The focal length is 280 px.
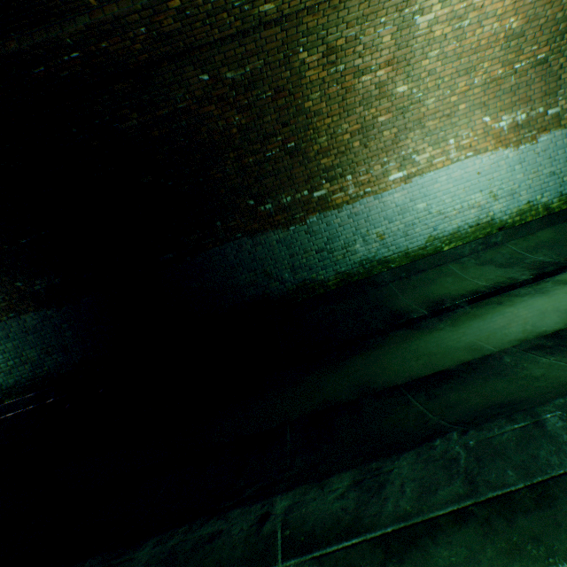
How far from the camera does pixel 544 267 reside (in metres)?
4.82

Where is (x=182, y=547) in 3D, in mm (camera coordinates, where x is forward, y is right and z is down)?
(1640, -587, 1529)

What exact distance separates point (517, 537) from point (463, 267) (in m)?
5.38

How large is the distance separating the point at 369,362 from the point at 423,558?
2.83 meters

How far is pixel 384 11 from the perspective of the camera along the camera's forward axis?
4.20m

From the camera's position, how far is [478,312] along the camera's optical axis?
433 centimetres

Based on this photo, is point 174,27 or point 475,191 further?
point 475,191

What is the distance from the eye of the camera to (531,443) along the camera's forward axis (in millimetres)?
1537

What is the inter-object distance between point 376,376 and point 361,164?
13.7 ft

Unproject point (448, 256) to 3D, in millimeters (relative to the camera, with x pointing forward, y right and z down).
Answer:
(5957, 3472, -568)

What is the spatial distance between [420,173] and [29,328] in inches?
345

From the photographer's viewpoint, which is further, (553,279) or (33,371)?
(33,371)

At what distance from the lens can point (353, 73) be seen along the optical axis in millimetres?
4848

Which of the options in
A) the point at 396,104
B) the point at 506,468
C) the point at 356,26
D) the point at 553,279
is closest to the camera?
the point at 506,468

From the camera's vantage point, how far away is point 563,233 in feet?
18.5

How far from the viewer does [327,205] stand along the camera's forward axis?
19.1 ft

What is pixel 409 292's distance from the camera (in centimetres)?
552

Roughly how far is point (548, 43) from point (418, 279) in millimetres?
4903

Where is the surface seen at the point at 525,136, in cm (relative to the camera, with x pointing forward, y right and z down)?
(579, 494, -299)

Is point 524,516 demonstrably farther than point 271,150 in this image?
No

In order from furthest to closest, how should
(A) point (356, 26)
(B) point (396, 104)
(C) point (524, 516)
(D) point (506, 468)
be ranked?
(B) point (396, 104), (A) point (356, 26), (D) point (506, 468), (C) point (524, 516)

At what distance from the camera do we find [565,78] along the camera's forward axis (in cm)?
559

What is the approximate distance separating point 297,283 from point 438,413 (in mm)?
3962
